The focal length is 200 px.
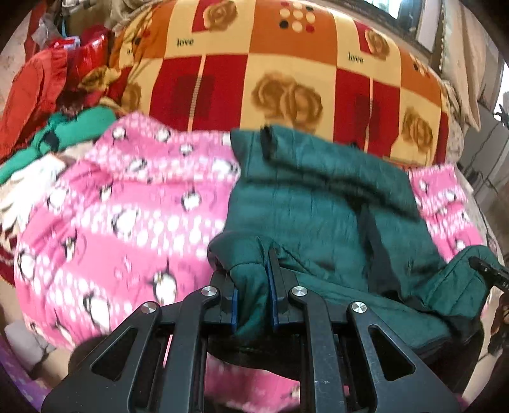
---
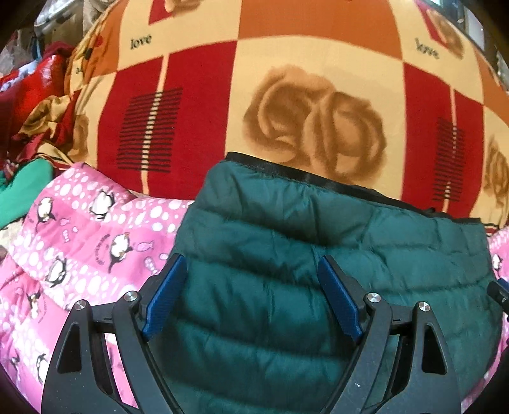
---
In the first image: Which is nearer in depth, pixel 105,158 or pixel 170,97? pixel 105,158
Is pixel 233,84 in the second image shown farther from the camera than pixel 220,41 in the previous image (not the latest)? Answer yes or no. no
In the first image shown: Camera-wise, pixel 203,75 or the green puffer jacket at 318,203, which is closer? the green puffer jacket at 318,203
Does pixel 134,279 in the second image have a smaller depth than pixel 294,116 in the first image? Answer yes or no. yes
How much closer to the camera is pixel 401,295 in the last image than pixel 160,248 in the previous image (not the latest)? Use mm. 146 millimeters
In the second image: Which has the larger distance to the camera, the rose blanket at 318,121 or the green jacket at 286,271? the rose blanket
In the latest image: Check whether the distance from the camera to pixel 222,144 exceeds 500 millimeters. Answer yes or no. no
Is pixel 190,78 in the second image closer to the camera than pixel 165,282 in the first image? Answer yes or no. no
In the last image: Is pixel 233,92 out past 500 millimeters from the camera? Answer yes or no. no
